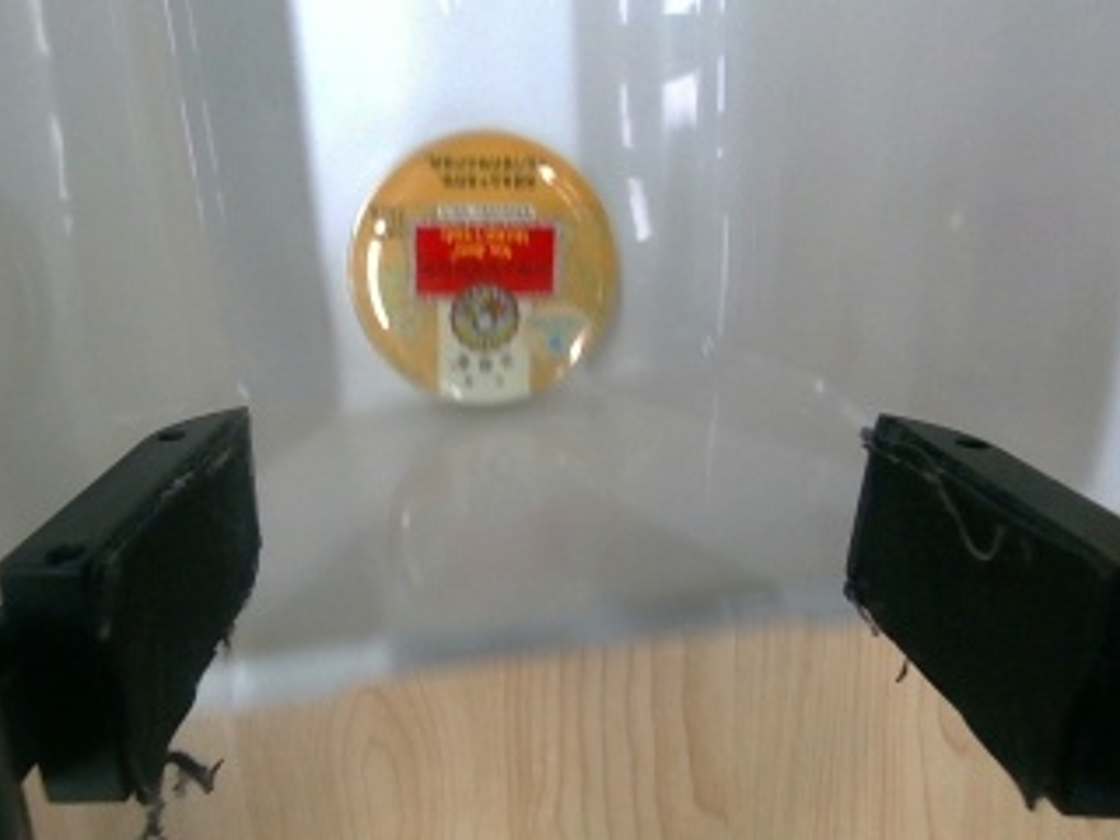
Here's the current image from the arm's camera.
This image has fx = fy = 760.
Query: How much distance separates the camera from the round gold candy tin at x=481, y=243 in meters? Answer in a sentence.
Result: Along the camera's viewing axis, the round gold candy tin at x=481, y=243 is 0.205m out.
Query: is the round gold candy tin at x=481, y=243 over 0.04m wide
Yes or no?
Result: Yes.
